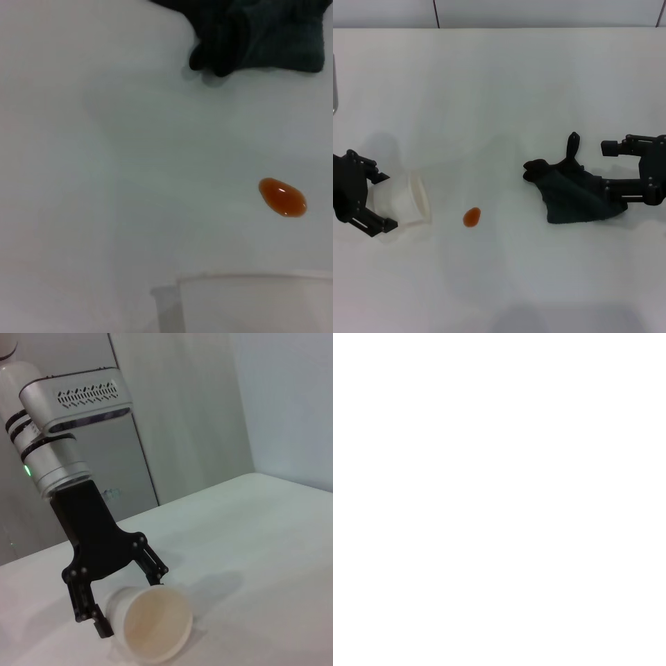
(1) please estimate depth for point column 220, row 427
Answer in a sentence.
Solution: I'd say 1.379 metres.
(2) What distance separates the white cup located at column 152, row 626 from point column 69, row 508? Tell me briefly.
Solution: roughly 0.144 metres
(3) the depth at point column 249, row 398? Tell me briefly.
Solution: About 0.830 metres.
